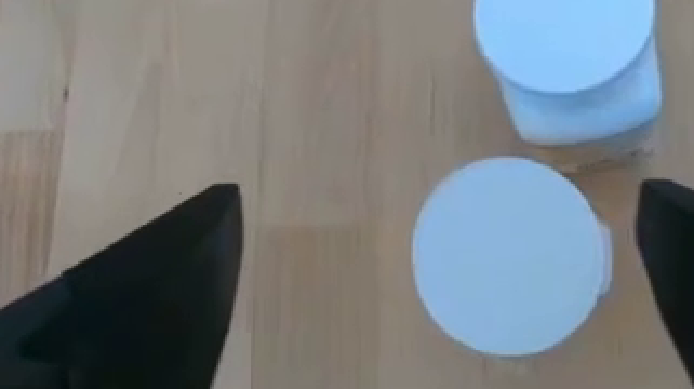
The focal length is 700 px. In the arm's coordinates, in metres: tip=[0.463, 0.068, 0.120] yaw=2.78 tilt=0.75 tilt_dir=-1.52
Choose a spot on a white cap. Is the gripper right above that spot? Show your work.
White cap: pixel (511, 236)
Spot straight below the gripper: (522, 251)
Gap right in the image: about -0.002 m
Gap up in the image: about 0.003 m
Image right, in the arm's axes = (cos(yaw), sin(yaw)) = (cos(2.78), sin(2.78)) = (-0.935, 0.354)
Image up, in the arm's axes = (-sin(yaw), cos(yaw)) = (-0.354, -0.935)
Move = gap right * image right + gap up * image up = -0.002 * (-0.935, 0.354) + 0.003 * (-0.354, -0.935) = (0.001, -0.004) m
New position = tip + move = (0.463, 0.068) + (0.001, -0.004) = (0.464, 0.064) m
Length of the move = sqrt(0.001^2 + (-0.004)^2) = 0.004 m
Lined up (within 0.02 m)? 0.004 < 0.02, so yes
